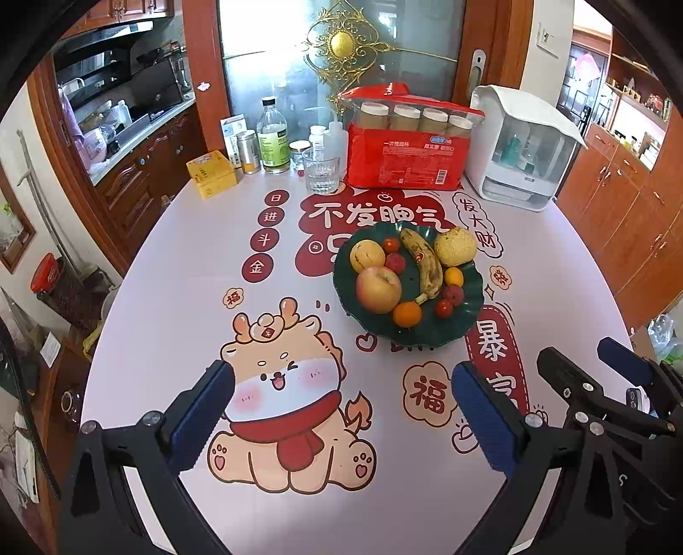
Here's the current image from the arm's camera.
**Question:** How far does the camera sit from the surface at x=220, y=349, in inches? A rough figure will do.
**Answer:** 13

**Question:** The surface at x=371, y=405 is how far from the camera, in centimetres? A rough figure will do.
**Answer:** 30

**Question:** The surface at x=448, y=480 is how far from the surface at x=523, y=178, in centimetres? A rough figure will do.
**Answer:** 63

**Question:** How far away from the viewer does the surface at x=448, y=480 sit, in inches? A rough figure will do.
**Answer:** 9

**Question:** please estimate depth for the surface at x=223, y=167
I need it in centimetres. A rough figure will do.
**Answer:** 55

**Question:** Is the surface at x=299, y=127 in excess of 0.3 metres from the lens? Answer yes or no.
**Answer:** yes

